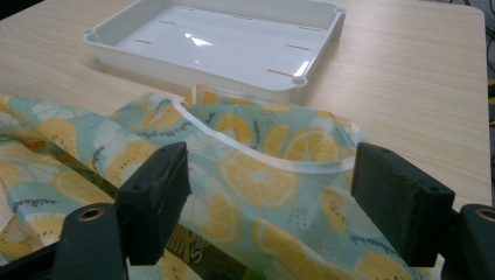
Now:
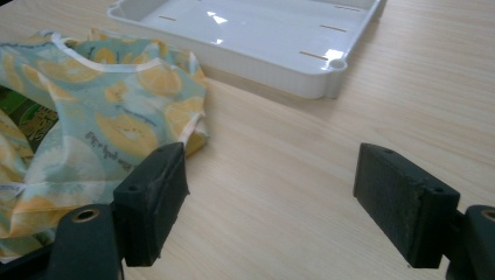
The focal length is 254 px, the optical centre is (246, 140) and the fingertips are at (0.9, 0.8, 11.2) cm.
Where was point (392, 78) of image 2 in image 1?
[350, 91]
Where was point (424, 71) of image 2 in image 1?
[378, 84]
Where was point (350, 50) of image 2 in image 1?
[311, 67]
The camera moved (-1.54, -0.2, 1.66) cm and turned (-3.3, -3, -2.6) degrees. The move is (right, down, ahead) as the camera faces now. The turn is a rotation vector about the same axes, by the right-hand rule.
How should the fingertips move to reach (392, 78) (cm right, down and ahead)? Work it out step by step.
In image 1: (350, 91)
Lens distortion: small
Corrected for the turn = (350, 91) rotated by (3.3, 3, 2.6) degrees = (370, 80)
Parallax in x = 370 − 392 = -22 px
Pixels from centre = 370 − 246 = 124 px
Depth = (focal length × move right − pixels from centre × move ahead) ÷ parallax = (254 × (-1.54) − 124 × 1.66) ÷ (-22) = (-391.16 − 205.84) ÷ (-22) = -597 ÷ (-22) = 27.1 cm
Right of the camera ≈ 15.8 cm
Down from the camera ≈ -6.7 cm
From the fingertips = (right, down, depth) − fingertips = (15.8, -6.7, 27.1) − (0.9, 0.8, 11.2) = (14.9, -7.5, 15.9) cm
Would the fingertips close on that exact spot? no
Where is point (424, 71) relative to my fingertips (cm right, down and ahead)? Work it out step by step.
In image 1: (378, 84)
Lens distortion: small
Corrected for the turn = (378, 84) rotated by (3.3, 3, 2.6) degrees = (400, 73)
Parallax in x = 400 − 424 = -24 px
Pixels from centre = 400 − 246 = 154 px
Depth = (focal length × move right − pixels from centre × move ahead) ÷ parallax = (254 × (-1.54) − 154 × 1.66) ÷ (-24) = (-391.16 − 255.64) ÷ (-24) = -646.8 ÷ (-24) = 26.9 cm
Right of the camera ≈ 19.0 cm
Down from the camera ≈ -7.4 cm
From the fingertips = (right, down, depth) − fingertips = (19.0, -7.4, 26.9) − (0.9, 0.8, 11.2) = (18.1, -8.2, 15.7) cm
Would the fingertips close on that exact spot? no
